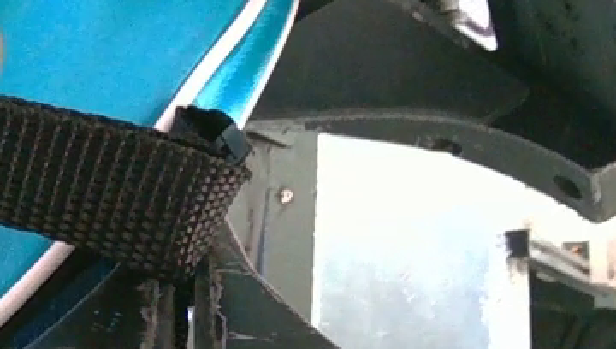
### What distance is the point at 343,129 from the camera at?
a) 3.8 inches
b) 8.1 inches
b

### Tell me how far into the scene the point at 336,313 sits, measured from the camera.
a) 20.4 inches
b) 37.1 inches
a

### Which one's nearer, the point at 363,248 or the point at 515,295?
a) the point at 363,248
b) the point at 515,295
a

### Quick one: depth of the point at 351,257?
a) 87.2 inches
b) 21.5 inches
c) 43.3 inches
b

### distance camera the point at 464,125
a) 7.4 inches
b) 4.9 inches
a

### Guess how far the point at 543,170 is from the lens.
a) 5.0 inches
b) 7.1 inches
b

